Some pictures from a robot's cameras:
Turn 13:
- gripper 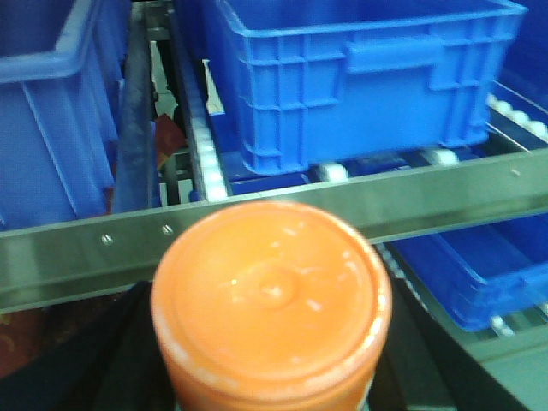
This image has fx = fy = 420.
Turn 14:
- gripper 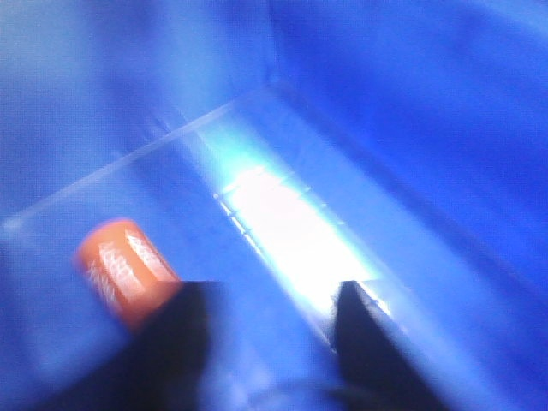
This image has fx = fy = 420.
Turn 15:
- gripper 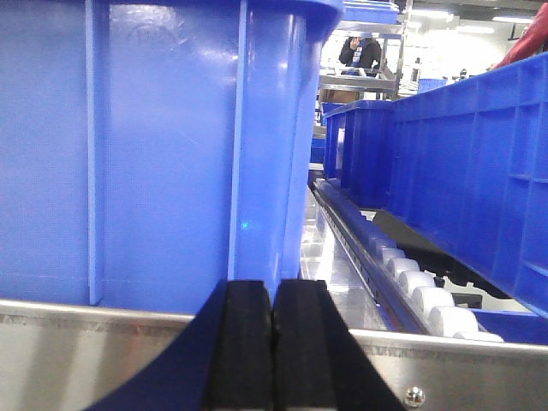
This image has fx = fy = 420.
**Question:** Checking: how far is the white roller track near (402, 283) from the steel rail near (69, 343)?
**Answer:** About 0.261 m

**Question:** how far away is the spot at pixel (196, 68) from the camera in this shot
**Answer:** About 0.196 m

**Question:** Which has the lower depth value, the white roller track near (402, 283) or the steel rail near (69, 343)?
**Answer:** The steel rail

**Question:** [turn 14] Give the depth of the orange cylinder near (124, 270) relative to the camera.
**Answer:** About 0.257 m

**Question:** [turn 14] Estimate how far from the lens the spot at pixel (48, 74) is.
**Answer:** About 0.284 m

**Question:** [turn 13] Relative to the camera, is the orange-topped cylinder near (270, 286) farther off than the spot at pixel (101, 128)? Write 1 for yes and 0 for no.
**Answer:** 0

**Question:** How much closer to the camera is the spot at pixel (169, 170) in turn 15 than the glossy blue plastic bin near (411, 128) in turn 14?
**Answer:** 0.077 m

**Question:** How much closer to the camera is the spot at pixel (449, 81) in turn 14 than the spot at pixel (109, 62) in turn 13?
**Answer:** 0.341 m

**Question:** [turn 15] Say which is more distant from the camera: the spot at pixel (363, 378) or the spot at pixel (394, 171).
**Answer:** The spot at pixel (394, 171)

